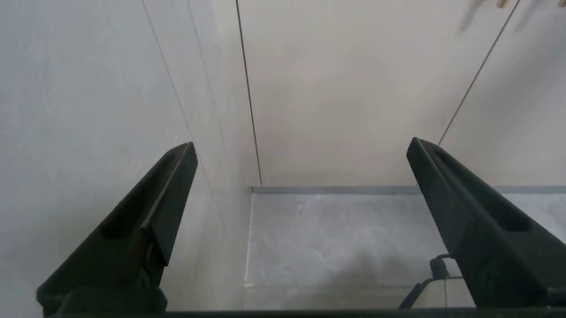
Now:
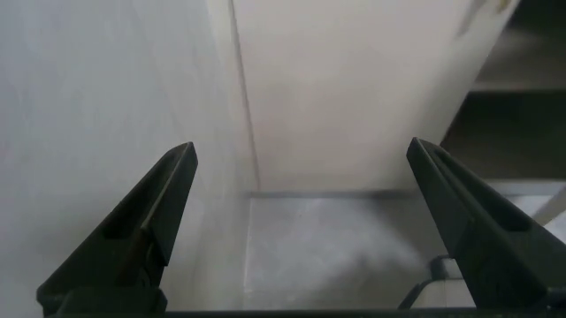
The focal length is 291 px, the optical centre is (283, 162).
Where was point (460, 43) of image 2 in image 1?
[462, 39]
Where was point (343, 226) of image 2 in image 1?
[345, 223]
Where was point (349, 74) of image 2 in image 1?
[351, 70]
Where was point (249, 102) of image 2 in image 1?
[251, 97]
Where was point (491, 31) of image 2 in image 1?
[494, 26]
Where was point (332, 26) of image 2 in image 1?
[333, 22]
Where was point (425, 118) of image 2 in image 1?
[427, 115]
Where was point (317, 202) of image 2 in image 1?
[318, 199]
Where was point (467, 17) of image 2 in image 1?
[470, 12]
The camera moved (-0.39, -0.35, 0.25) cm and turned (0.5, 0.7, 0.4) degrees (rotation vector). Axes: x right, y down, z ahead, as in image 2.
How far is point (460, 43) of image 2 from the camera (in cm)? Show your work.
Match in image 1: (462, 39)
Lens distortion: small
Without the rotation = (462, 39) rotated by (-0.5, -0.7, -0.4) degrees = (456, 42)
Disparity in x = 456 − 460 = -4 px, too small to triangulate
Depth by eye ≈ 42.5 cm
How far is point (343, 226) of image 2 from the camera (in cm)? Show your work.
Match in image 1: (345, 223)
Lens distortion: small
Without the rotation = (345, 223) rotated by (-0.5, -0.7, -0.4) degrees = (342, 225)
Disparity in x = 342 − 343 = -1 px, too small to triangulate
Depth by eye ≈ 75.8 cm
